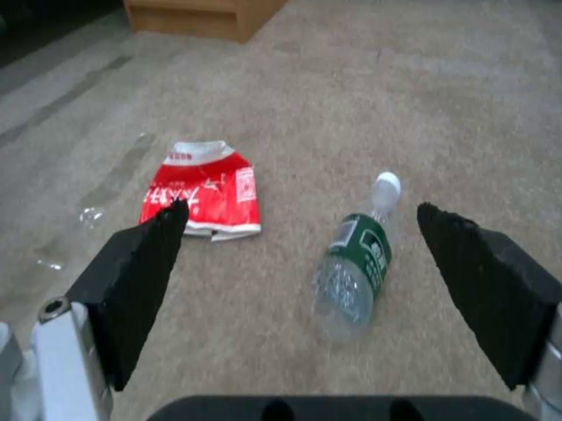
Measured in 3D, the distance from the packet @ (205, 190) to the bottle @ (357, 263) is 8in.
